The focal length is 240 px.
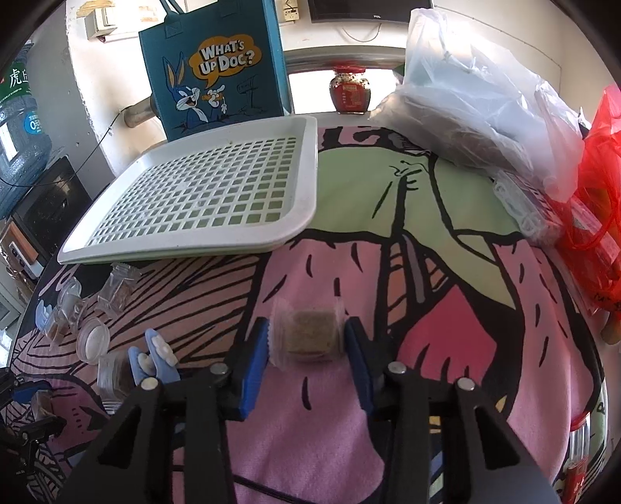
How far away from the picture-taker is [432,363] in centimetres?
10.4

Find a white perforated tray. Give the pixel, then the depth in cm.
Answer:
(202, 186), 22.9 cm

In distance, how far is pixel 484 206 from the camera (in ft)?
0.564

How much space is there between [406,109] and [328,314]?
0.277 meters

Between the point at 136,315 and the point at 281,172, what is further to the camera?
the point at 281,172

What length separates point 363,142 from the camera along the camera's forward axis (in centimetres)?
27.3

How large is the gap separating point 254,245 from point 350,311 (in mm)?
64

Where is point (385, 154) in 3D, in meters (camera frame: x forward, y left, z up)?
(0.246, -0.090, 0.124)

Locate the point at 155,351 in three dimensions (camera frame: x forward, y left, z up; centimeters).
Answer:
(10.5, 8.4, -4.9)

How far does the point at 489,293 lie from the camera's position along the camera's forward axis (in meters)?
0.121

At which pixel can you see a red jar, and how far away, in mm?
(349,93), 350 mm

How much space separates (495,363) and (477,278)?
5.8 centimetres

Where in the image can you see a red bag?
[598,194]

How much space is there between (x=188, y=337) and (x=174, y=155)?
31.1 cm

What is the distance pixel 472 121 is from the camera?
18.8 cm

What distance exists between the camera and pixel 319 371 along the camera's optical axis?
4.35 inches

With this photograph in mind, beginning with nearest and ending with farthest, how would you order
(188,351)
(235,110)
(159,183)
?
(188,351)
(159,183)
(235,110)

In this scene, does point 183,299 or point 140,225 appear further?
point 140,225

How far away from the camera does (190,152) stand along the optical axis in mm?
306

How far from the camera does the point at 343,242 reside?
164 mm
